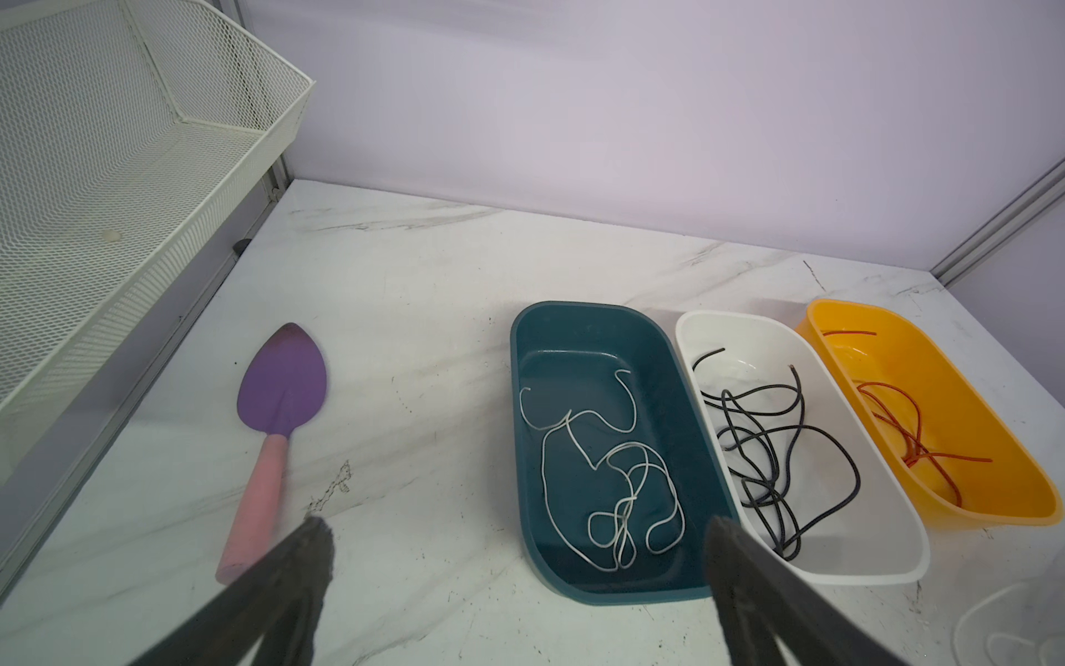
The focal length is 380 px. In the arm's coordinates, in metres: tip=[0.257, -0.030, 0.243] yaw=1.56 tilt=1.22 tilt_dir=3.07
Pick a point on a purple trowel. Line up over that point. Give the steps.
Purple trowel: pixel (283, 387)
Spot straight below the gripper: (468, 646)
Gap right in the image ≈ -0.184 m
Gap up in the image ≈ 0.172 m
Image right, in the arm's axes = (cos(yaw), sin(yaw)) = (cos(1.56), sin(1.56)) = (0.011, 1.000)
Image up, in the arm's axes = (-sin(yaw), cos(yaw)) = (-1.000, 0.011)
Move = gap right · image right + gap up · image up = -0.184 · (0.011, 1.000) + 0.172 · (-1.000, 0.011) = (-0.174, -0.182) m
Goal = tip + move = (0.257, -0.030) + (-0.174, -0.182) = (0.083, -0.212) m
Distance to move = √((-0.174)² + (-0.182)²) = 0.252 m
Lined up before the move (within 0.02 m)? 0.252 ≥ 0.02, so no
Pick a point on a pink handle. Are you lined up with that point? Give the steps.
Pink handle: pixel (257, 511)
Spot straight below the gripper: (468, 646)
Gap right in the image ≈ -0.154 m
Gap up in the image ≈ 0.066 m
Image right, in the arm's axes = (cos(yaw), sin(yaw)) = (cos(1.56), sin(1.56)) = (0.011, 1.000)
Image up, in the arm's axes = (-sin(yaw), cos(yaw)) = (-1.000, 0.011)
Move = gap right · image right + gap up · image up = -0.154 · (0.011, 1.000) + 0.066 · (-1.000, 0.011) = (-0.068, -0.153) m
Goal = tip + move = (0.257, -0.030) + (-0.068, -0.153) = (0.189, -0.183) m
Distance to move = √((-0.068)² + (-0.153)²) = 0.167 m
Lined up (within 0.02 m)? 0.167 ≥ 0.02, so no
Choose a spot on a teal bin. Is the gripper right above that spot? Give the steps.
Teal bin: pixel (571, 341)
Spot straight below the gripper: (468, 646)
Gap right in the image ≈ 0.090 m
Gap up in the image ≈ 0.246 m
Image right, in the arm's axes = (cos(yaw), sin(yaw)) = (cos(1.56), sin(1.56)) = (0.011, 1.000)
Image up, in the arm's axes = (-sin(yaw), cos(yaw)) = (-1.000, 0.011)
Move = gap right · image right + gap up · image up = 0.090 · (0.011, 1.000) + 0.246 · (-1.000, 0.011) = (-0.245, 0.093) m
Goal = tip + move = (0.257, -0.030) + (-0.245, 0.093) = (0.012, 0.063) m
Distance to move = √((-0.245)² + 0.093²) = 0.262 m
Lined up (within 0.02 m)? 0.262 ≥ 0.02, so no
